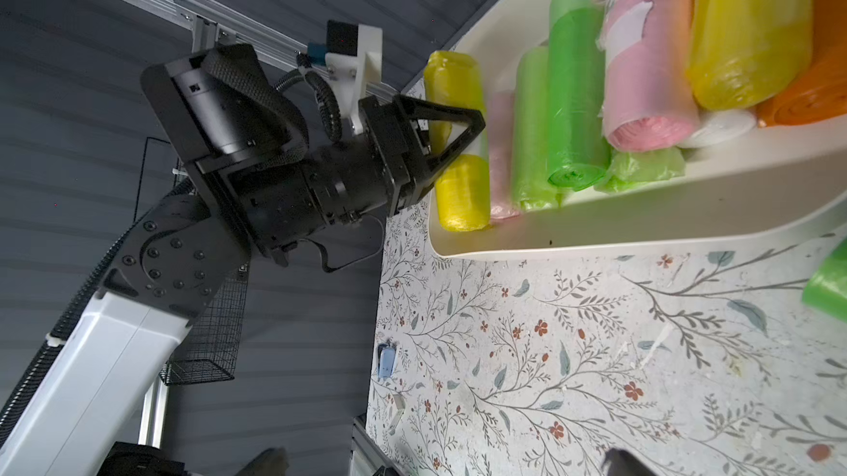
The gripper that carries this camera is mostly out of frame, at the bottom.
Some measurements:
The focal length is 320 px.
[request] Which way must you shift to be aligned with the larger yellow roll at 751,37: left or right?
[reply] Right
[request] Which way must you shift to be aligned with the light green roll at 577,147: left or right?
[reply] Right
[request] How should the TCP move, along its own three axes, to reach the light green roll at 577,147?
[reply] Right 9.3cm, up 6.5cm and forward 19.4cm
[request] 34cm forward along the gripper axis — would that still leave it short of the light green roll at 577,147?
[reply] Nope
